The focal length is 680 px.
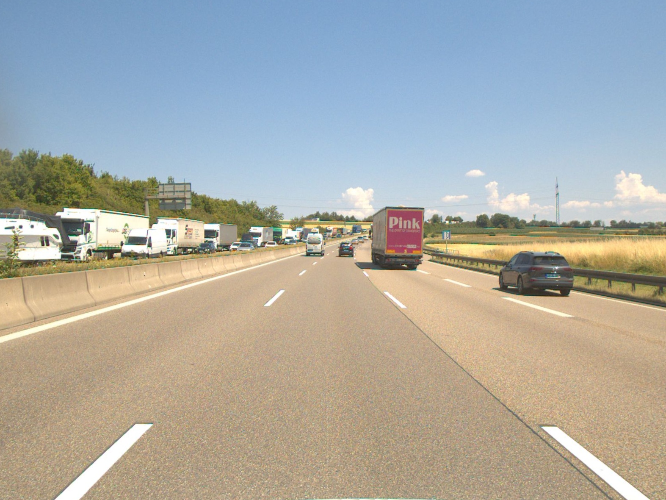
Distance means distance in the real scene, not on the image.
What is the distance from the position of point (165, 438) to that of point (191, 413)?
79cm

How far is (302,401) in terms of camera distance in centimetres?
690

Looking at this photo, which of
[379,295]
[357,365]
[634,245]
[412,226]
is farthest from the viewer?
[412,226]

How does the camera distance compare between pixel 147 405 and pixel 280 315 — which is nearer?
pixel 147 405

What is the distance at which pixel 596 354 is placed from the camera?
10230 mm

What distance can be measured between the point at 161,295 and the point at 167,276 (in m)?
4.34

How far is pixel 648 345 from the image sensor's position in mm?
11186

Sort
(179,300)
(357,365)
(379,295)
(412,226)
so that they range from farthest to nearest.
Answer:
(412,226) → (379,295) → (179,300) → (357,365)

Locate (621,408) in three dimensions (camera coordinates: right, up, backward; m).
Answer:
(2.86, -1.49, -6.75)

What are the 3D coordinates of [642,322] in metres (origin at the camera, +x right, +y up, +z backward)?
(6.80, -1.51, -14.92)

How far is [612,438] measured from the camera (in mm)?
5718

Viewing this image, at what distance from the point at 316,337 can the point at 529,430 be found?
6.15 meters

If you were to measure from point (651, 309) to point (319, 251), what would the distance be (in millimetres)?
61094

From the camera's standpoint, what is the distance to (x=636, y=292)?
22.5 m

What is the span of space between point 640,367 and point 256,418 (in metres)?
5.67

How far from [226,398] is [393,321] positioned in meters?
7.67

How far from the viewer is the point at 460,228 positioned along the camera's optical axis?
2743 inches

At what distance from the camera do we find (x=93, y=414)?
6.19 m

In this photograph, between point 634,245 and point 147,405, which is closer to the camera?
point 147,405

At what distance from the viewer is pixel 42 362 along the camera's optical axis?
8814 mm

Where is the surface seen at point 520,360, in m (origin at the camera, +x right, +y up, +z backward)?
(2.62, -1.47, -9.50)

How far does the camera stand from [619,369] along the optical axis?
892 centimetres

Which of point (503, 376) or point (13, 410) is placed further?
point (503, 376)
